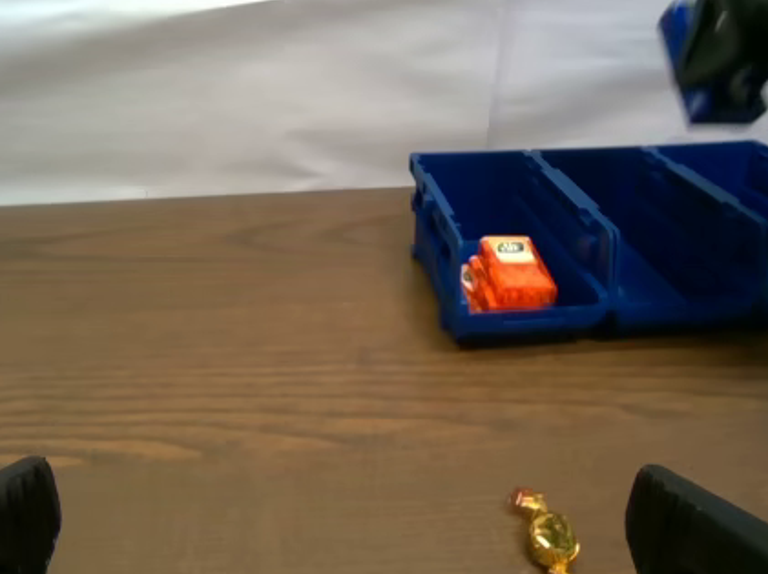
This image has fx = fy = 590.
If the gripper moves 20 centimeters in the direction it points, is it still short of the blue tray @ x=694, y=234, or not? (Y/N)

Y

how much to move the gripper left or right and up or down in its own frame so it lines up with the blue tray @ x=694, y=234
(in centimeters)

23.6 centimeters right and 8.1 centimeters down

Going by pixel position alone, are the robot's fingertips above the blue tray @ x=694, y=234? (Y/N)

N

